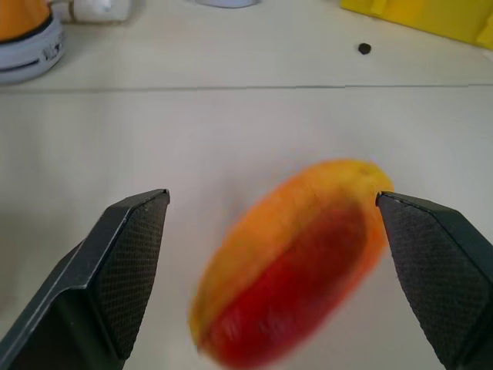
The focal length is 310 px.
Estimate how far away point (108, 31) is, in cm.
24.9
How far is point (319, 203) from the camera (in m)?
0.110
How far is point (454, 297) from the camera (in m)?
0.064
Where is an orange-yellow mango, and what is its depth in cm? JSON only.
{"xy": [296, 258], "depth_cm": 10.0}
